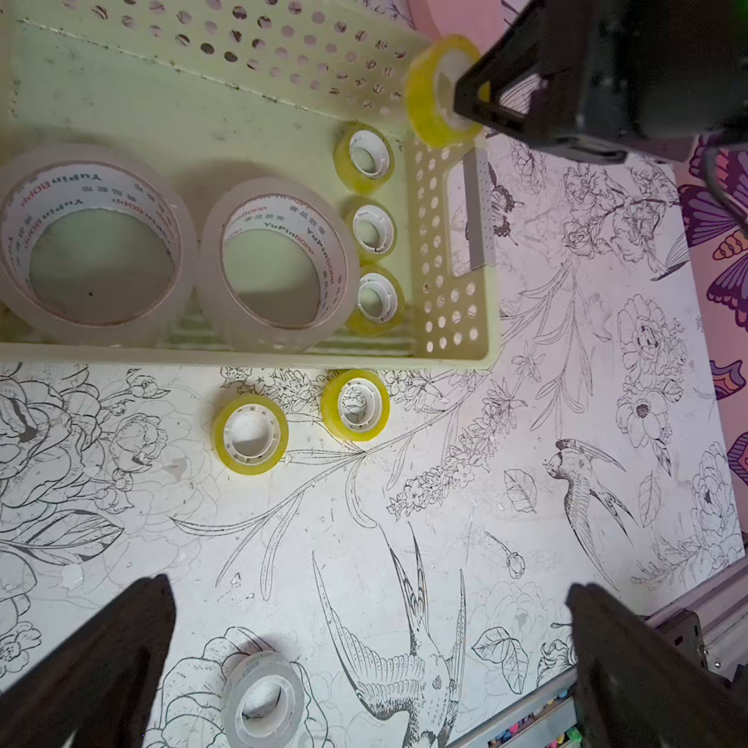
Operator: What is the depth gap between the gripper fingertips and the small colourless roll at (x=263, y=702), along the approach direction only?
Robot: 8.2 centimetres.
Operator: tell me up or down in the wrist image to point at the small colourless roll at (x=263, y=702)
Robot: Down.
Operator: Can you see if the small colourless roll at (x=263, y=702) is left of the fingertips? True or false?
Robot: True.
